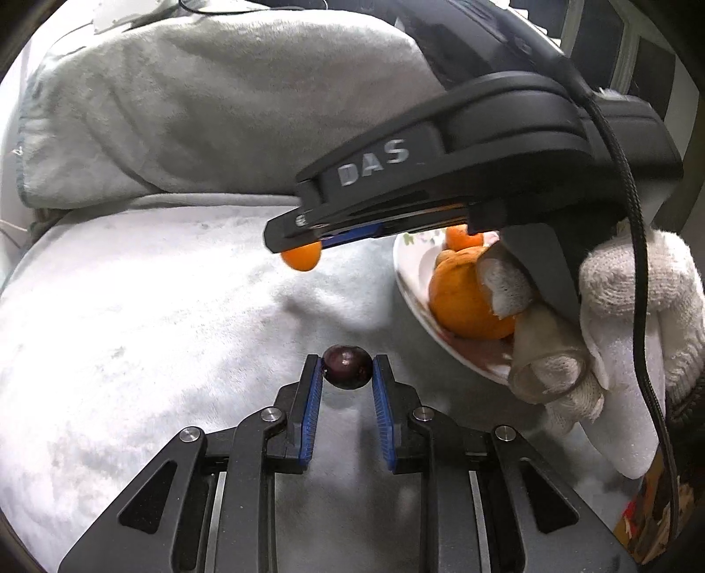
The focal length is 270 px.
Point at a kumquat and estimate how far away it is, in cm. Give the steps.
Pixel: (302, 258)
Opposite edges: (286, 264), (321, 253)
Span in pixels = √((321 − 286)² + (264 − 253)²) = 37 px
Actual span ≈ 2.1 cm
Distance from the camera = focal length × actual span / span in pixels = 270 × 2.1 / 37 = 15.3 cm
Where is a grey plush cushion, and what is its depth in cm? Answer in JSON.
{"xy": [154, 309], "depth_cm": 14.8}
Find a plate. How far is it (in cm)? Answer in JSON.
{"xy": [408, 269], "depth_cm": 19.0}
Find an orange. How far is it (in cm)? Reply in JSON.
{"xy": [463, 300], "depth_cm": 14.8}
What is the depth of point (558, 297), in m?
0.067
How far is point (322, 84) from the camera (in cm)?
17.7
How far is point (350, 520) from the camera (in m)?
0.095
